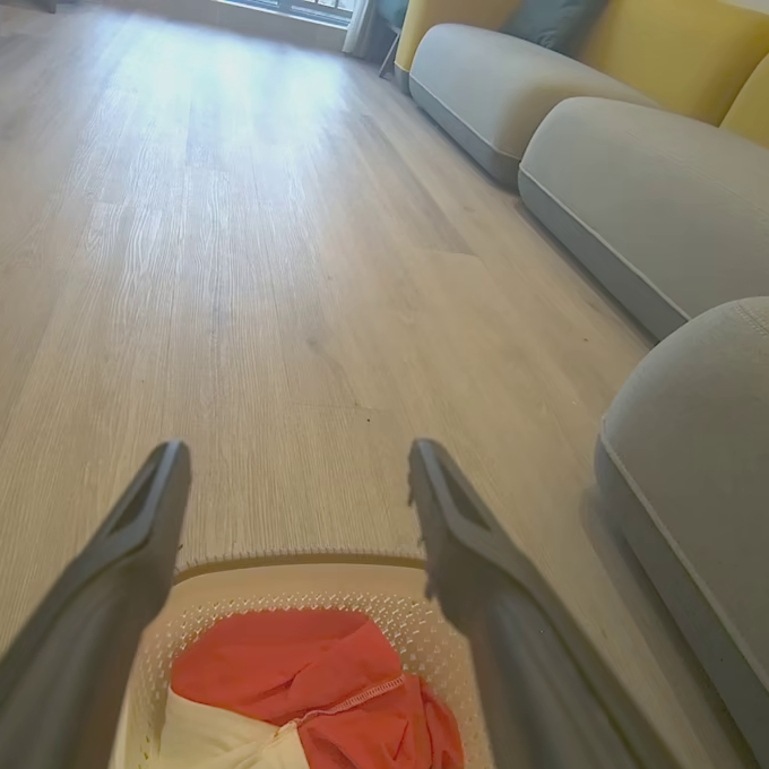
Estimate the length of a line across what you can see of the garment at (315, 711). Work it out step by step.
Real size ≈ 23.2 cm
Endpoints: (176, 711), (449, 711)
Apparent size = 449 - 176 = 273 px
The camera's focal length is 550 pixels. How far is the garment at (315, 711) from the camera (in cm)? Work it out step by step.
Depth = focal length × real size / apparent size = 550 × 23.2 / 273 = 46.7 cm
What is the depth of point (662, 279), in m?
1.137
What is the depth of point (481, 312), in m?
1.153
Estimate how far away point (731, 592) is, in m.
0.522
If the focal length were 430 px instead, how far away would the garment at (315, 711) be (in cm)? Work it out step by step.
Depth = focal length × real size / apparent size = 430 × 23.2 / 273 = 36.5 cm
